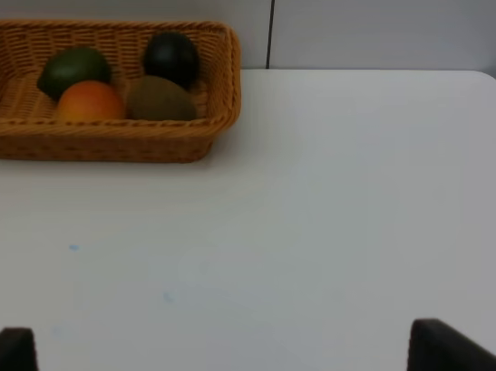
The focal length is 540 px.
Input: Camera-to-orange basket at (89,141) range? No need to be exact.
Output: 511 mm.
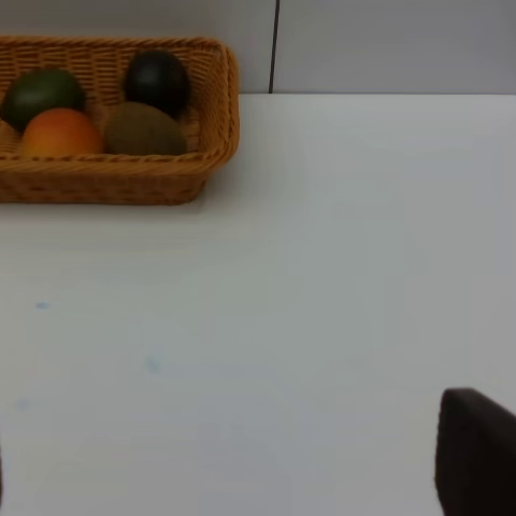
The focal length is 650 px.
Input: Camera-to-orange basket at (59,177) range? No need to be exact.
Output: 463 mm.
